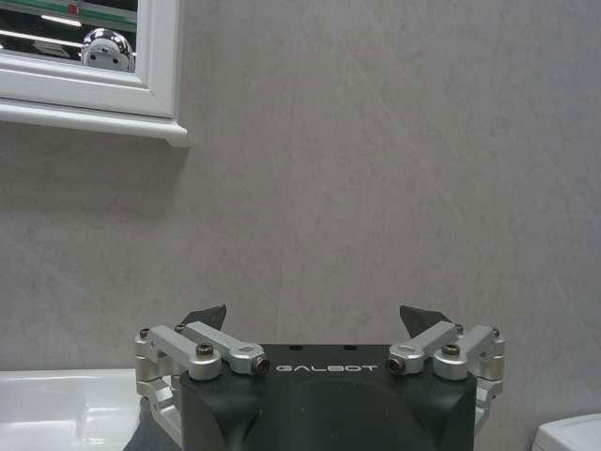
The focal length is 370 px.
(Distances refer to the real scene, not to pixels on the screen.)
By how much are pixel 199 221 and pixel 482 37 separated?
1.987ft

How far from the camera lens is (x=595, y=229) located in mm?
765

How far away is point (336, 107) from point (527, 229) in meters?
0.46

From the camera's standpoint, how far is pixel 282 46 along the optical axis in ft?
1.92

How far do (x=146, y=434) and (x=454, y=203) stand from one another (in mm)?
621

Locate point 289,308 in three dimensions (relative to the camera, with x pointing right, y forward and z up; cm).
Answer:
(-1.0, 63.5, -14.1)

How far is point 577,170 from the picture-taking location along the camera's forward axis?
73.9cm

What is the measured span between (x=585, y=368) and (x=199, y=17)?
1041 millimetres

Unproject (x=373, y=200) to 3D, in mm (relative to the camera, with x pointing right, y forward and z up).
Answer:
(138, 647, 48)

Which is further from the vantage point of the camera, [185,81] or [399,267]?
[399,267]

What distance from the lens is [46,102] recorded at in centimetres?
42.6

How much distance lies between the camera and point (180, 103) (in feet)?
1.84

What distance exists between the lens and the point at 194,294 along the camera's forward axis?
1.953ft

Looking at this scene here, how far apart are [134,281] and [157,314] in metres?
0.06

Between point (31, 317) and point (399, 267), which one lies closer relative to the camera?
point (31, 317)

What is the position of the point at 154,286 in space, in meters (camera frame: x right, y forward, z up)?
(-0.224, 0.579, -0.093)

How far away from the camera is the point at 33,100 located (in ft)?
1.38

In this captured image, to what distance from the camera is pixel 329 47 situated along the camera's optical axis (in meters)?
0.60

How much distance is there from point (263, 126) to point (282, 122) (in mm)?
32

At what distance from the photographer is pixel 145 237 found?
1.863ft

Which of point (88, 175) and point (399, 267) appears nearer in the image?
point (88, 175)
